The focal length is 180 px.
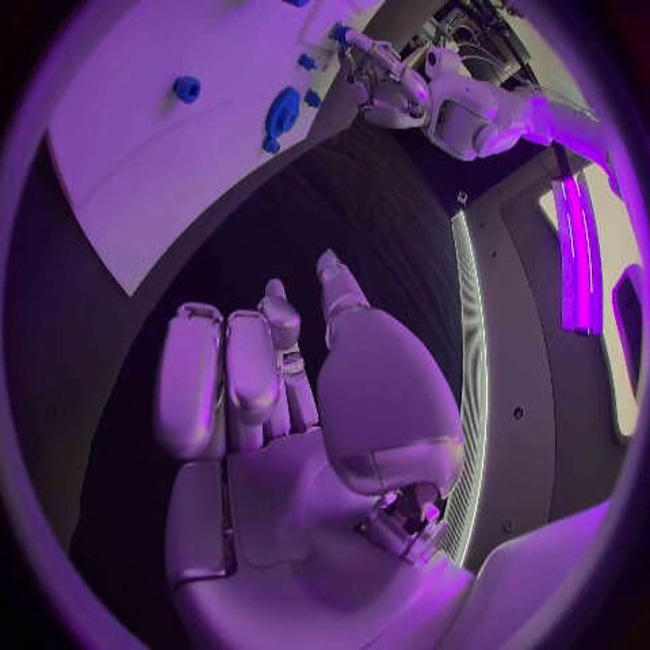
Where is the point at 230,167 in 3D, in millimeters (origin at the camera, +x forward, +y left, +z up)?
(184, 114, 160)

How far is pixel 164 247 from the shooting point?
155 mm

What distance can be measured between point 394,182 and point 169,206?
1.792 m

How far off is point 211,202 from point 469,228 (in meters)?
2.877

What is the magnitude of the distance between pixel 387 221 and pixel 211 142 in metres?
1.249

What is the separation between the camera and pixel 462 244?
1848 millimetres

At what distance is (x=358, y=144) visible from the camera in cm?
126.5

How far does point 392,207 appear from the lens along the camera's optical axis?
123.3 centimetres

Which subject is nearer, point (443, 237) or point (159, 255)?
point (159, 255)

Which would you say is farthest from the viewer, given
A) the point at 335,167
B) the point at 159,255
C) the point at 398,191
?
the point at 398,191

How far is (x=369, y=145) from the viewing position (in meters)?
1.371

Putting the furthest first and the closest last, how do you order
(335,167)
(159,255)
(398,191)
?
(398,191), (335,167), (159,255)

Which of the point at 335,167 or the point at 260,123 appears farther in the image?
the point at 335,167

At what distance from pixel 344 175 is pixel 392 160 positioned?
1007 mm

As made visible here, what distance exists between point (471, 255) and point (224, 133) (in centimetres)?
249.9

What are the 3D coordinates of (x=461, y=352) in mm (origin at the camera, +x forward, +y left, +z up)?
(1325, -1242, -203)

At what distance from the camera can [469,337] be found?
4.333 feet

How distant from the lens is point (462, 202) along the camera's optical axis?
2049 millimetres

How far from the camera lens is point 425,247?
1.386m

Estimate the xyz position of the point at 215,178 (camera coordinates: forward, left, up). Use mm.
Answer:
(172, 125, 140)

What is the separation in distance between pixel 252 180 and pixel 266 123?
0.120 meters

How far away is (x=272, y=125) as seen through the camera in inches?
6.96
